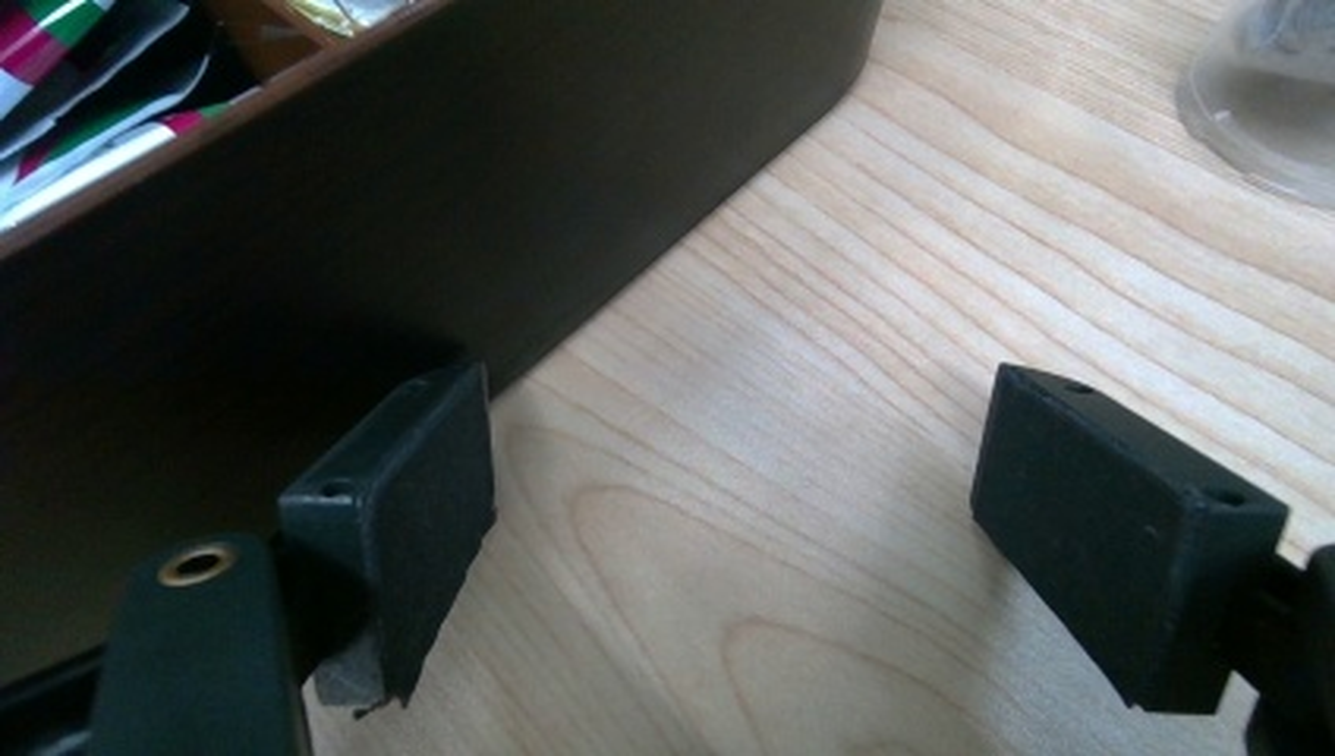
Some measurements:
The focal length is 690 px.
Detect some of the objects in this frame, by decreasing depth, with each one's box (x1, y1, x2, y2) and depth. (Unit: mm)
1. clear plastic cup: [1178, 0, 1335, 208]; 135 mm
2. dark brown box: [0, 0, 882, 684]; 61 mm

